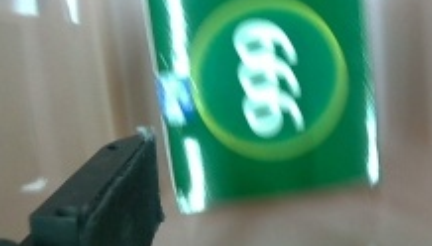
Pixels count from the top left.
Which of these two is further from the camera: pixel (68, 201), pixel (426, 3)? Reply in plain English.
Pixel (426, 3) is more distant.

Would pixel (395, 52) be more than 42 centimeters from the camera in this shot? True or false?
false

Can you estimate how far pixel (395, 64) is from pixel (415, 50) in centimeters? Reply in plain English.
Looks like 1.2 centimeters.

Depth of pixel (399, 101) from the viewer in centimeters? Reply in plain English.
It's roughly 21.2 centimeters from the lens.

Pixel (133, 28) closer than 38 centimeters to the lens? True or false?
true

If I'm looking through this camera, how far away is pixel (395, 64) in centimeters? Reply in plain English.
I'd say 21.1 centimeters.

